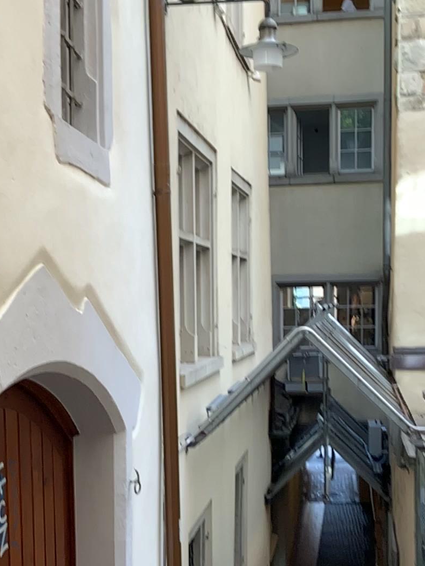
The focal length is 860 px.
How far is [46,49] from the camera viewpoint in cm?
321

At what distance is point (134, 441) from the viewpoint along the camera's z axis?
4.49 metres

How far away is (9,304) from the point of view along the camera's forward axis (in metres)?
2.86

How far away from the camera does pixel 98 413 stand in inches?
161

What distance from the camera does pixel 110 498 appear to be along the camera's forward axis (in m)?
4.33

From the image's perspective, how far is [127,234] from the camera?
4.63 meters

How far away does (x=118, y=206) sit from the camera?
4.46 m

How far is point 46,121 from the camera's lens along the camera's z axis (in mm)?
3222
